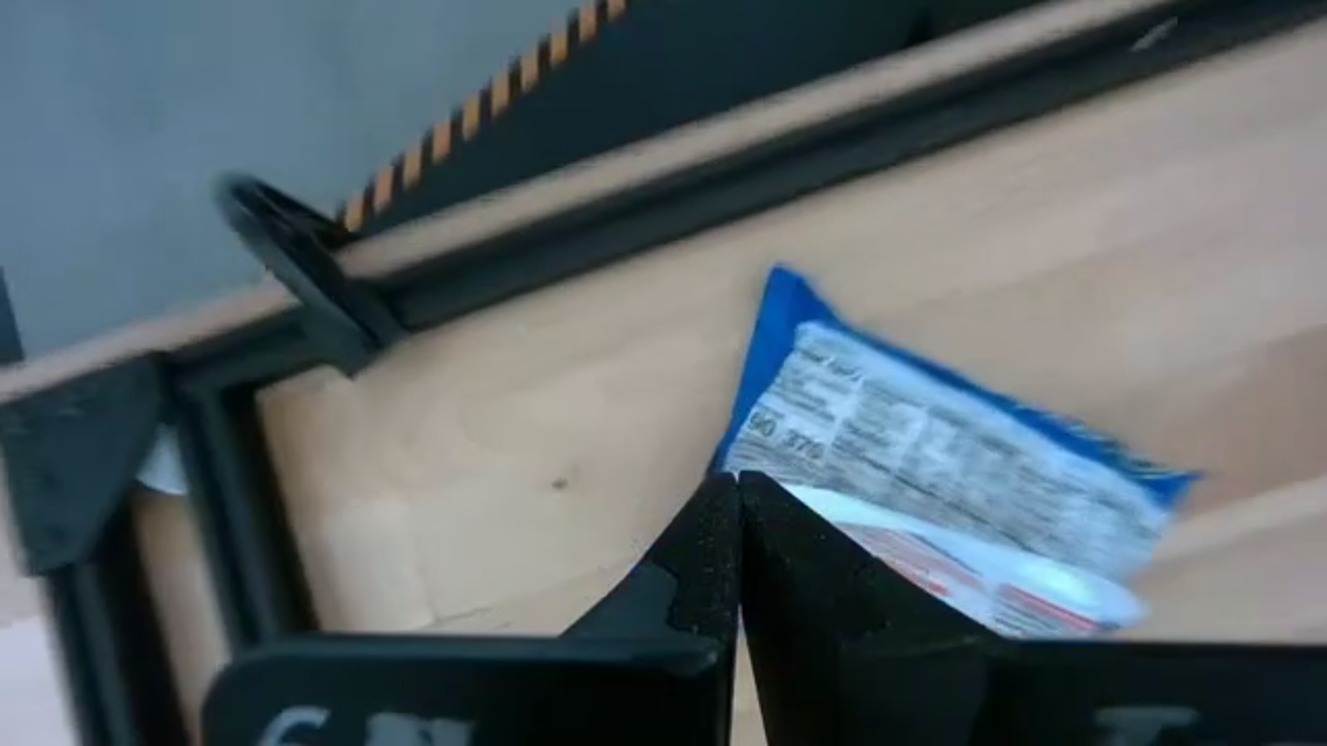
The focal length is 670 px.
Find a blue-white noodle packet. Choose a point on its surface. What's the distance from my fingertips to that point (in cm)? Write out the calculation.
Where the fingertips would meet: pixel (731, 497), depth ~ 11.0 cm
Blue-white noodle packet: pixel (863, 423), depth ~ 20.2 cm
Forward = object depth - fingertip depth = 20.2 - 11.0 = 9.2 cm
Right of the fingertips ~ 4.8 cm
Down from the fingertips ~ -0.6 cm
Total distance = sqrt(forward**2 + right**2 + down**2) = sqrt(9.2**2 + 4.8**2 + (-0.6)**2) = 10.4 cm
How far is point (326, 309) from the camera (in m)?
0.209
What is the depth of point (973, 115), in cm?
22.9
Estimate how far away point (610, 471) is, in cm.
23.6
